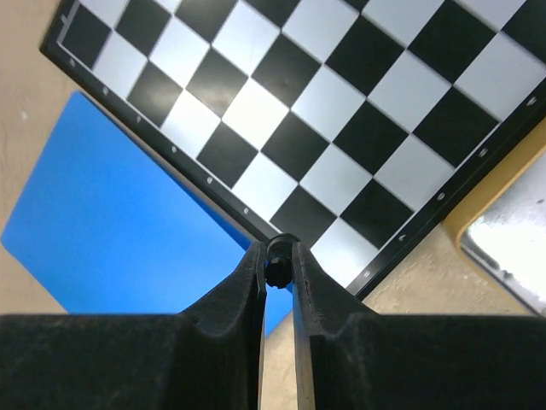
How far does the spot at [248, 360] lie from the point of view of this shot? Around 6.0 cm
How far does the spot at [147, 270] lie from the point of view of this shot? Around 28.3 cm
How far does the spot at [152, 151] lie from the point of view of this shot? Around 27.3 cm
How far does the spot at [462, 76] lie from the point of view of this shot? Around 19.4 cm
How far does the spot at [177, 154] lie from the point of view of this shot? Around 24.9 cm
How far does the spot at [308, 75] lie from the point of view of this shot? Around 21.6 cm
